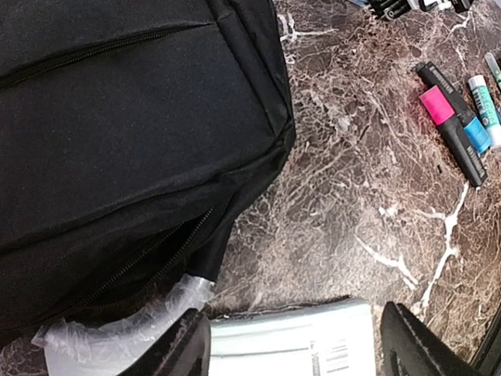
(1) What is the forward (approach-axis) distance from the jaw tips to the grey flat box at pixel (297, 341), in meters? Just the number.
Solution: 0.05
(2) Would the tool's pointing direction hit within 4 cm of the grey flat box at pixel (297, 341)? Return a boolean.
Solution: False
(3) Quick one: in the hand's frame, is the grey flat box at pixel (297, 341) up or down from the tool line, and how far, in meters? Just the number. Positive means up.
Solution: -0.09
